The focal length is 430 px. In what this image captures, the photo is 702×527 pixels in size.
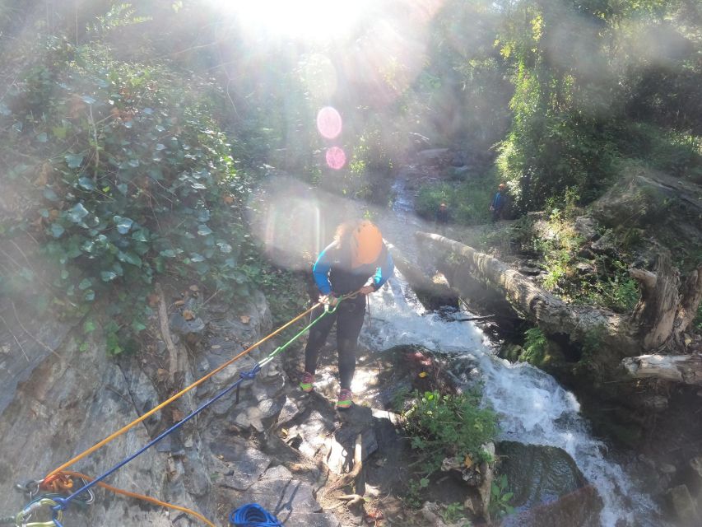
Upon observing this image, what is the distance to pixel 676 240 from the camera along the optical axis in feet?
25.0

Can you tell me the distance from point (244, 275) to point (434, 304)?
466cm

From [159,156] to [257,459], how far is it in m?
3.15

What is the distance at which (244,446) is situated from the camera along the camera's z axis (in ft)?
13.4

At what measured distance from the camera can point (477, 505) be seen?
413 cm

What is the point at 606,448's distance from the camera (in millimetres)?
5355

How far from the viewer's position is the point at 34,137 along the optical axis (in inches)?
140

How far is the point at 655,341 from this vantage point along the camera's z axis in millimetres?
4965

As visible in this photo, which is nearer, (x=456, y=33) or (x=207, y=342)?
(x=207, y=342)

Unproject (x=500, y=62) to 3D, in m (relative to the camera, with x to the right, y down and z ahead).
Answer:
(6.95, -9.29, 19.88)

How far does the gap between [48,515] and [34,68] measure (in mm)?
3816

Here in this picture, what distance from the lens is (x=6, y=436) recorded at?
2324mm

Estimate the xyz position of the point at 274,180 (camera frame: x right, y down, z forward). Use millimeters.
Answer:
(-1417, -1532, 7938)

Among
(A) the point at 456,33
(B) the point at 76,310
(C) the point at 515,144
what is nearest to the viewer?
(B) the point at 76,310

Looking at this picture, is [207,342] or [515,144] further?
[515,144]

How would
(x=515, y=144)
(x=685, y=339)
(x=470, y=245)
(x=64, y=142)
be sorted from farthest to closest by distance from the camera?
(x=515, y=144), (x=470, y=245), (x=685, y=339), (x=64, y=142)

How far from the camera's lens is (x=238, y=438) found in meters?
4.17

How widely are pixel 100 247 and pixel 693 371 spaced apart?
5.75 metres

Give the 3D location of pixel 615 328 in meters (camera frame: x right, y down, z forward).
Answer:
(3.39, 0.84, 5.48)

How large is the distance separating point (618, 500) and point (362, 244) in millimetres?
4105

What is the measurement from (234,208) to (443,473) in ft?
13.1

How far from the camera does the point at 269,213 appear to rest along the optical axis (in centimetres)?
680

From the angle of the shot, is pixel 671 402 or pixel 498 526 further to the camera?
pixel 671 402
